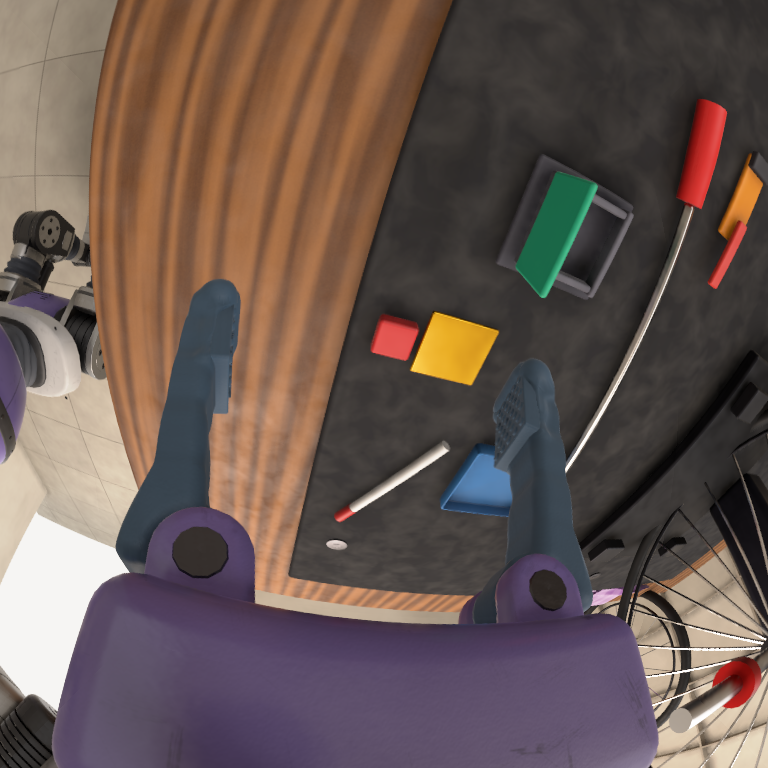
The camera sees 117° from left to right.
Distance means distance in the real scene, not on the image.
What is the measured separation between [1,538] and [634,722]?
3.156m

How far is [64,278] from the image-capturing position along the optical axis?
3.525ft

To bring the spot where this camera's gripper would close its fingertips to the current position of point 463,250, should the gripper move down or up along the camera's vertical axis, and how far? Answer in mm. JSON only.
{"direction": "up", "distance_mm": 118}

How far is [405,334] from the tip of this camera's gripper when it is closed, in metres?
0.253

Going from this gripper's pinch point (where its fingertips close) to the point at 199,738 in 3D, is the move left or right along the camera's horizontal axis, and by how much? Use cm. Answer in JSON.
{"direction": "left", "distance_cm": 1.7}

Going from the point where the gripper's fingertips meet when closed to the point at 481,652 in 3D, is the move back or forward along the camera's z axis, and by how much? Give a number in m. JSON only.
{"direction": "back", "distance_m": 0.096}

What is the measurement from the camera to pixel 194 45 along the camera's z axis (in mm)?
221

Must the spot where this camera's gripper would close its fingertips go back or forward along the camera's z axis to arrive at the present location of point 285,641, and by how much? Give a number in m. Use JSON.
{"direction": "back", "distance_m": 0.100}

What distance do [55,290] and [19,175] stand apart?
52.3 cm

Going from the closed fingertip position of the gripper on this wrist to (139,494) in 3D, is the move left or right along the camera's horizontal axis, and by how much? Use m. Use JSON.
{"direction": "left", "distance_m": 0.042}

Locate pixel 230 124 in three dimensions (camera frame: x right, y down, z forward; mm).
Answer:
(-147, -248, 279)

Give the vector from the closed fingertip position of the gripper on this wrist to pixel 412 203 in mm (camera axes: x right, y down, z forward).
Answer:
(28, -154, 184)

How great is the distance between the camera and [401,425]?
0.488 meters

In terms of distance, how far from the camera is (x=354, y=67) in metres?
0.252

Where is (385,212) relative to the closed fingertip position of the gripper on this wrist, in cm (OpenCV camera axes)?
(0.3, -14.8, 19.1)

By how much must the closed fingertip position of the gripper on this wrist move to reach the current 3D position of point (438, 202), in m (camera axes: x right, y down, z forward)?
(0.053, -0.156, 0.183)

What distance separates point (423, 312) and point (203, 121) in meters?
0.305

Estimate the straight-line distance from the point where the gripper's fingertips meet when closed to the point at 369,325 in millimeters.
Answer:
268

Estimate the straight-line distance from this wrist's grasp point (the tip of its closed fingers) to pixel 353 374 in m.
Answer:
0.304

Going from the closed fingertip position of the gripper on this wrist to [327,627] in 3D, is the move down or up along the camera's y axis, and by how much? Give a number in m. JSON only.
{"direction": "down", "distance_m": 0.042}
